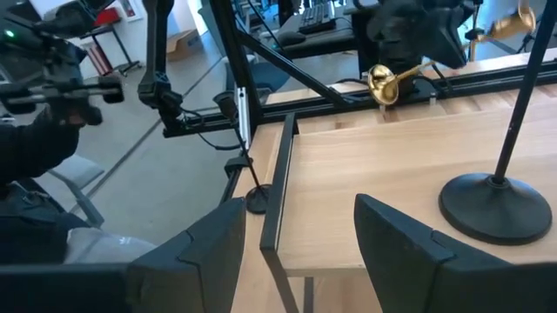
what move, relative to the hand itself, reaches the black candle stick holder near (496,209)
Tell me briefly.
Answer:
14.7 cm to the right, 4.8 cm down and 7.8 cm forward.
